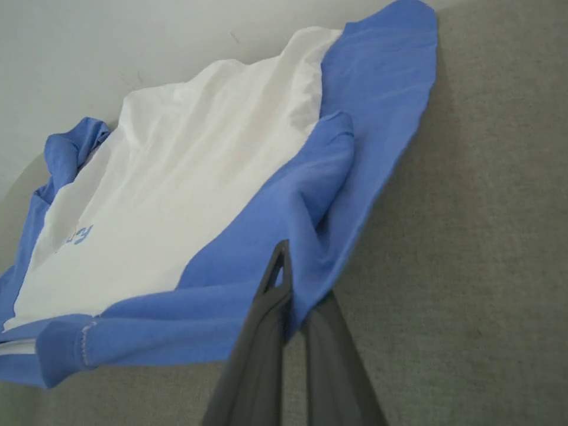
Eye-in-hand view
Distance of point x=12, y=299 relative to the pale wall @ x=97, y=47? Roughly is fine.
approx 45 cm

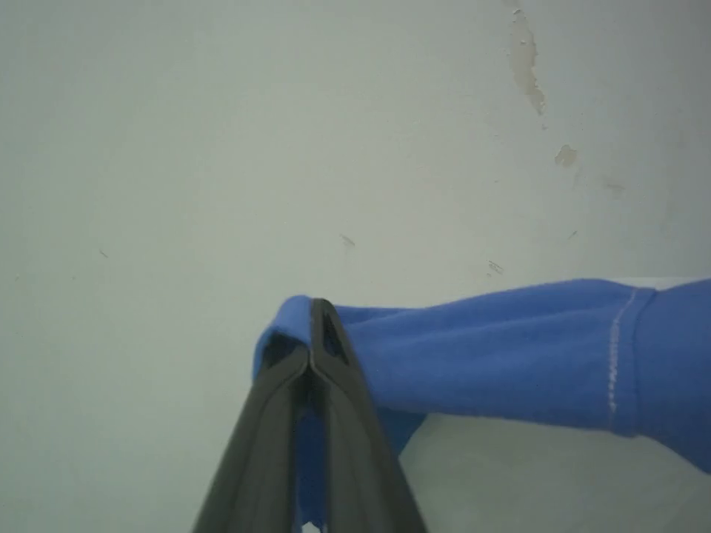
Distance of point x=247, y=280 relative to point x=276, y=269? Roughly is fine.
approx 3 cm

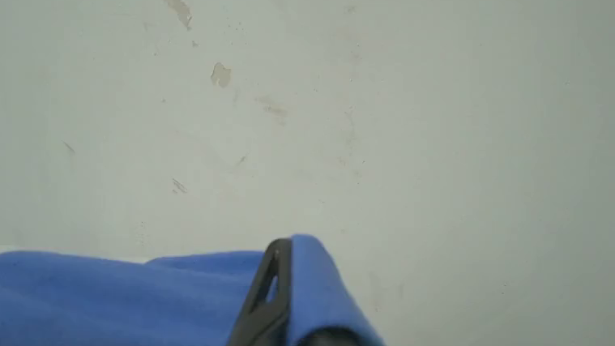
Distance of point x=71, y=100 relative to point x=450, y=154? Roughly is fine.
approx 32 cm

